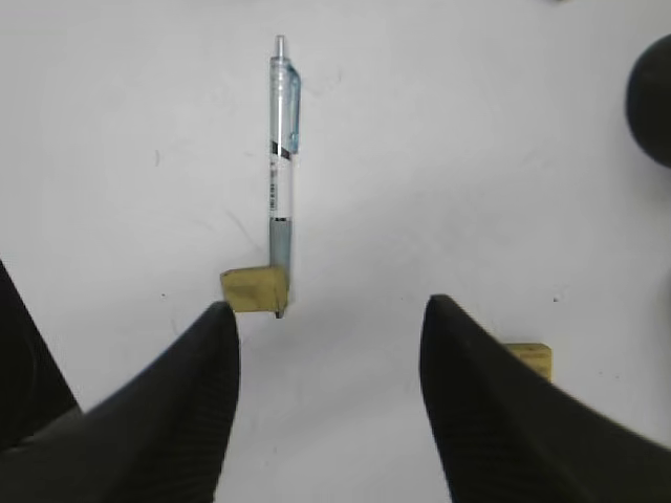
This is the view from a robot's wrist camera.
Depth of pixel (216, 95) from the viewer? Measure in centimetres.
26.0 centimetres
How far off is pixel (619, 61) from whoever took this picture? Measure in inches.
10.8 inches
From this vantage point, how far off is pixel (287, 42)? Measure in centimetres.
26.0 centimetres
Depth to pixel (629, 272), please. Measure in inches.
11.3 inches
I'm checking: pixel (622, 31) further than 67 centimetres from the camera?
no
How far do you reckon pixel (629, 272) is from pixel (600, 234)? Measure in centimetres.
2.8 centimetres
